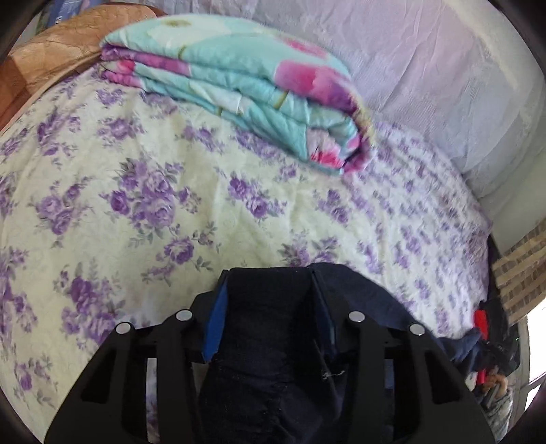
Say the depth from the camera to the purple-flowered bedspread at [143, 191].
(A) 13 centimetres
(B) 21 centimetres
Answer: (A)
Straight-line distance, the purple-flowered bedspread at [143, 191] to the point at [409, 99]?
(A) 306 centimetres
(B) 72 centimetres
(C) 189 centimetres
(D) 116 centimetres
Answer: (B)
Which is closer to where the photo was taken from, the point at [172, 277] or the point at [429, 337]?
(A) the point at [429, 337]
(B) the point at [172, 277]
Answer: (A)
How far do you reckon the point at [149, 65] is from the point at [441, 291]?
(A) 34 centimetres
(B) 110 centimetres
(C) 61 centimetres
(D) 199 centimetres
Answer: (C)
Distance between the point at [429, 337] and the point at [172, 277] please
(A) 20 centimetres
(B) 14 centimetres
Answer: (B)
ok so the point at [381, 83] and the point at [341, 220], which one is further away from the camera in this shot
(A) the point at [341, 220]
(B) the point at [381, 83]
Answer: (B)
